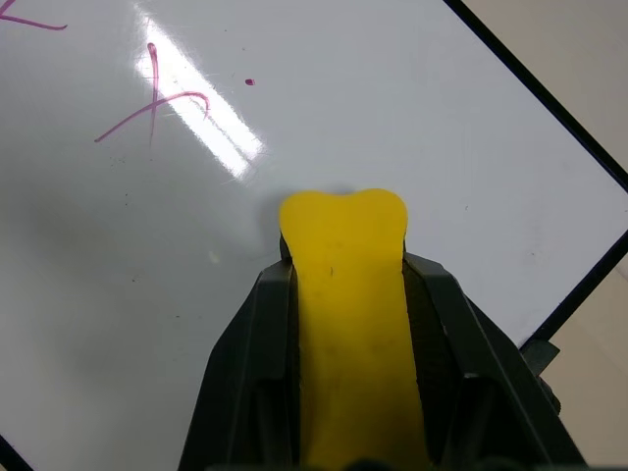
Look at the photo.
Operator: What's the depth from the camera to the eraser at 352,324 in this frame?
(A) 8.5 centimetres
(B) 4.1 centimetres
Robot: A
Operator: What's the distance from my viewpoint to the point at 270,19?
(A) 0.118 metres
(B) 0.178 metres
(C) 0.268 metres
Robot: A
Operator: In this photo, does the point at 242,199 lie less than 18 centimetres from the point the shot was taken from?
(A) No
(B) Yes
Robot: B
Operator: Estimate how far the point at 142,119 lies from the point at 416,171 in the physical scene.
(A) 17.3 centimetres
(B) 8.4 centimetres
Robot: B
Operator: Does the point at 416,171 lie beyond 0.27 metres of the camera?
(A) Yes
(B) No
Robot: B
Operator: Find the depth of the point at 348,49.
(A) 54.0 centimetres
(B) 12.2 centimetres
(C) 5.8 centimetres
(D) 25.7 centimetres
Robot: B
